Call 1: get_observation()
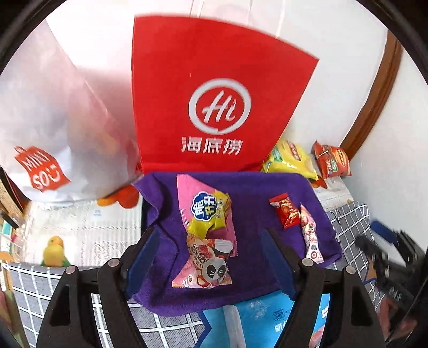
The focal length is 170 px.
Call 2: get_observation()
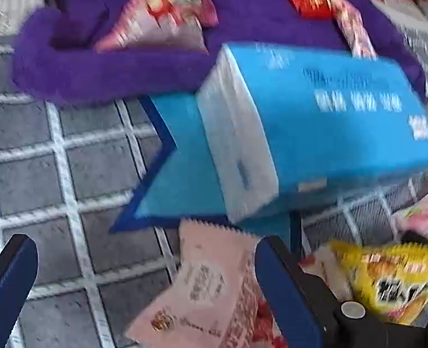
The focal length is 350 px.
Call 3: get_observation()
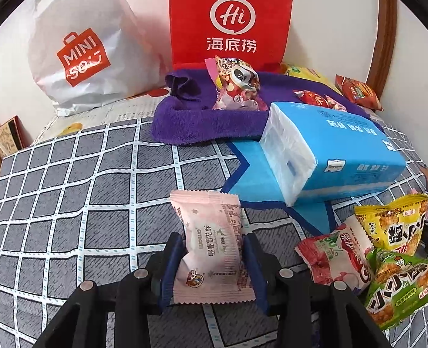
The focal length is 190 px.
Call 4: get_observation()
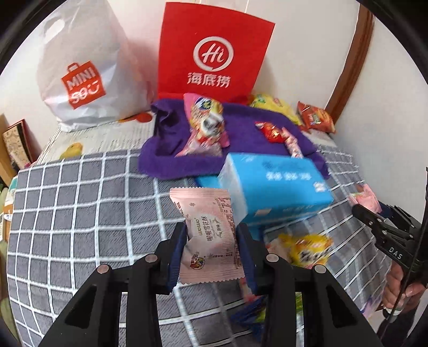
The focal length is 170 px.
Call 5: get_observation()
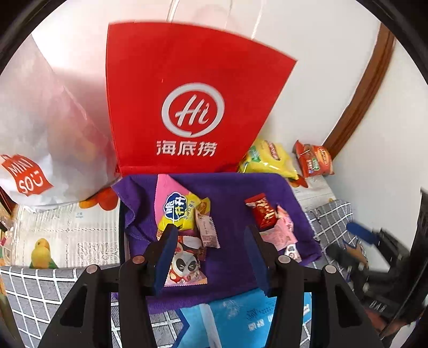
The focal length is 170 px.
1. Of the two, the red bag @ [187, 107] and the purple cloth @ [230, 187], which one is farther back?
The purple cloth
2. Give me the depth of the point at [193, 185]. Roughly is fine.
Approx. 30 centimetres
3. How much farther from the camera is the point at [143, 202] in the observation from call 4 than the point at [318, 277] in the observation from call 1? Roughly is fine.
15 centimetres
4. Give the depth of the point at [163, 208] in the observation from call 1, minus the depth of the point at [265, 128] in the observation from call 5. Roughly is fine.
-16 centimetres
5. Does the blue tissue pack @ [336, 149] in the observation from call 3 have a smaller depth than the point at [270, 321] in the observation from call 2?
Yes
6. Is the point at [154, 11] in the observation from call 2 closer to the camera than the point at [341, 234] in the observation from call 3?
No
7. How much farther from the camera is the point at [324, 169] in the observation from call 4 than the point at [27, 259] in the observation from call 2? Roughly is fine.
21 centimetres
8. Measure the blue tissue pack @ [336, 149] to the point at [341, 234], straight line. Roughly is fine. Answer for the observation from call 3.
Approx. 6 centimetres
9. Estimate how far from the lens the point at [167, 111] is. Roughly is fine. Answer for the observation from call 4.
Approx. 29 centimetres
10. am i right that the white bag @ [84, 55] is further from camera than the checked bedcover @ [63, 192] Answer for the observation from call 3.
Yes
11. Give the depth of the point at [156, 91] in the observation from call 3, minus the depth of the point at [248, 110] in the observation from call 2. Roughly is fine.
16 centimetres
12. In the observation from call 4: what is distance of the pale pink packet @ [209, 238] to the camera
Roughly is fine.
Approx. 11 centimetres
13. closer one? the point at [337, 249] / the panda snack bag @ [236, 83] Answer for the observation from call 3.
The point at [337, 249]
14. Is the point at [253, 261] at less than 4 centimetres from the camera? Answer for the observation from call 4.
No
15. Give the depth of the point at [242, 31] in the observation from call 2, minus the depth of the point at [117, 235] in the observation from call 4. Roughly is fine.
10 centimetres
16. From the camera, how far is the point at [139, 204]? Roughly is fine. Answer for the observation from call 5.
Approx. 24 centimetres
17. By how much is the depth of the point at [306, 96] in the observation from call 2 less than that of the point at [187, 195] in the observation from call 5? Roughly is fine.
5 centimetres
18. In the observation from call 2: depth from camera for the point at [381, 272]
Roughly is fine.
Approx. 16 centimetres
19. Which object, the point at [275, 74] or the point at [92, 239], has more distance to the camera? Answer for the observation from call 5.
The point at [92, 239]
